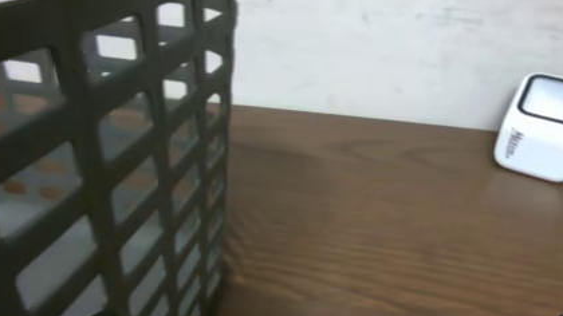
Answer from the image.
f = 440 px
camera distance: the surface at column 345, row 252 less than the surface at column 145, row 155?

no

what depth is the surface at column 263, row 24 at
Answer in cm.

56.5 centimetres

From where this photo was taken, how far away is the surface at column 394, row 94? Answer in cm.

57.3 centimetres

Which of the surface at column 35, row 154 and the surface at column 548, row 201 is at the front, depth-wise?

the surface at column 35, row 154

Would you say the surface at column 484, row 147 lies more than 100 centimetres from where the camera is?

no

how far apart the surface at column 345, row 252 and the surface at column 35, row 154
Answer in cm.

28.6 centimetres

